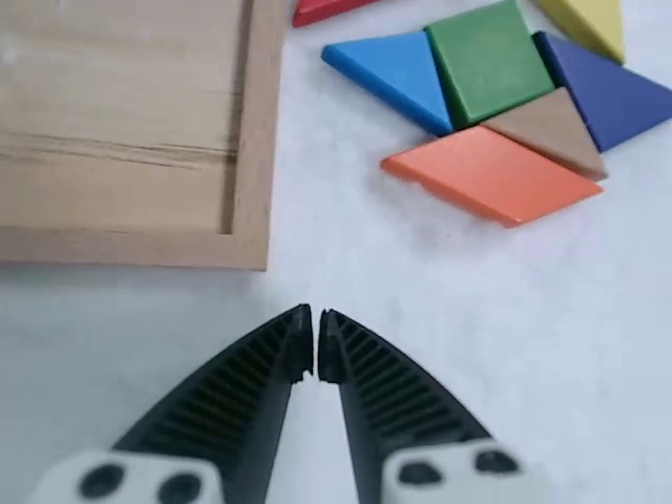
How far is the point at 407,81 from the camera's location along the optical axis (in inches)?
5.17

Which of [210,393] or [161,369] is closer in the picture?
[210,393]

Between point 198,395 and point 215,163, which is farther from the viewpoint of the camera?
point 215,163

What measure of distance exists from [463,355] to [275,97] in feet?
0.294

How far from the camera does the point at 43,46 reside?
115mm

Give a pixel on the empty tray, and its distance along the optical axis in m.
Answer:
(257, 126), 0.125 m

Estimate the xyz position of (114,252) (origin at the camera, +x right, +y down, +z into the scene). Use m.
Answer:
(-0.058, 0.000, 0.119)

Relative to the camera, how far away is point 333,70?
5.28 inches

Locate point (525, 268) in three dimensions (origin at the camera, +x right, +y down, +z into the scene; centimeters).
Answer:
(5.3, 0.5, 14.2)

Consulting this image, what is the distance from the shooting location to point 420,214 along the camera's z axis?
0.137 m

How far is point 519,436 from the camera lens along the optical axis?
0.140 meters

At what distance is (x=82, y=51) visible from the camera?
0.117 meters

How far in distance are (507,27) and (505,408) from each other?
0.111m

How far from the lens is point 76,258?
118 mm

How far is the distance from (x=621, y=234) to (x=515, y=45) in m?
0.067

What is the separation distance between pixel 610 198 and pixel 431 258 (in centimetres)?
6.1

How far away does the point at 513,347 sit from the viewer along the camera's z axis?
14.1 cm

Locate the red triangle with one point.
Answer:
(327, 9)
